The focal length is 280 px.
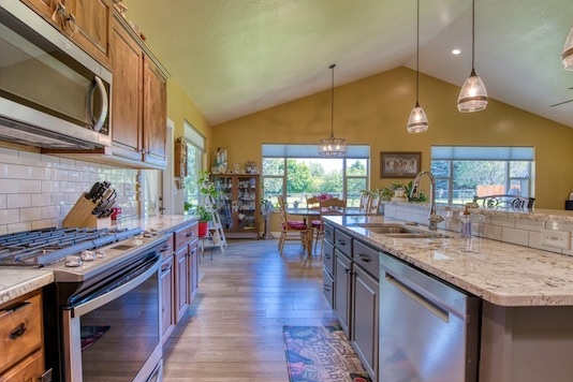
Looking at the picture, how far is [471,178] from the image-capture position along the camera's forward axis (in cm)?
727

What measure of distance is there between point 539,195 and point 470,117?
2.54 metres

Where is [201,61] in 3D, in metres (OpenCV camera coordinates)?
(-1.04, -1.57, 3.33)

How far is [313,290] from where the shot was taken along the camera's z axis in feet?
10.8

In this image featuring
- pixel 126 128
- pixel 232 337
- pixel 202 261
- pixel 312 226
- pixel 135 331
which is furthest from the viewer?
pixel 312 226

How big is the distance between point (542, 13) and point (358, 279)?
491 centimetres

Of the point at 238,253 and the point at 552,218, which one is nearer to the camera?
the point at 552,218

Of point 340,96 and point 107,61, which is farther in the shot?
point 340,96

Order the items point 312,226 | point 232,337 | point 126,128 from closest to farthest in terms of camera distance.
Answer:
point 126,128
point 232,337
point 312,226

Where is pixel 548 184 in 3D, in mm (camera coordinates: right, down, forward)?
(6250, -177, 7333)

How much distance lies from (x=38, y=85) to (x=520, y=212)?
2303 mm

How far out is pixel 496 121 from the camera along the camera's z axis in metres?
7.15

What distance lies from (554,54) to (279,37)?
15.2ft

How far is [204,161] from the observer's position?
5952 mm

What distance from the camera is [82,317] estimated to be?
0.93 meters

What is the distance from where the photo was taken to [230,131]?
6.62 m

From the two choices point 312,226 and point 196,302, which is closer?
point 196,302

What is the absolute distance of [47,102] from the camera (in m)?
1.05

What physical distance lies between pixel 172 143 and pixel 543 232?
3586 millimetres

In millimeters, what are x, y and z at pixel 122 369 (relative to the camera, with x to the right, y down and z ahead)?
(-720, 782, 1203)

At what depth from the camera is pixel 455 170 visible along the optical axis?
7238mm

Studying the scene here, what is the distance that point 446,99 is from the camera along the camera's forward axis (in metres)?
7.02

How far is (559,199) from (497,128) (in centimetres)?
230
